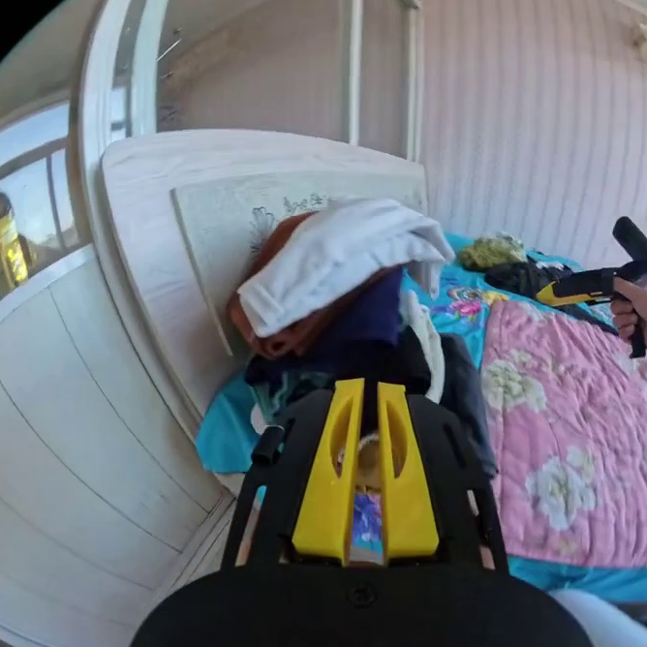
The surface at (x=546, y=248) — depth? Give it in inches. 63.2 in.
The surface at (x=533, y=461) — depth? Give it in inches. 13.0 in.
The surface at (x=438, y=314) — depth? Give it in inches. 32.7 in.
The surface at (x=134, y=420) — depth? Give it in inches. 21.4 in.
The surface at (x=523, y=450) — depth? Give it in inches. 14.0 in.
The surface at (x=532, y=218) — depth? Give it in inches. 61.8 in.
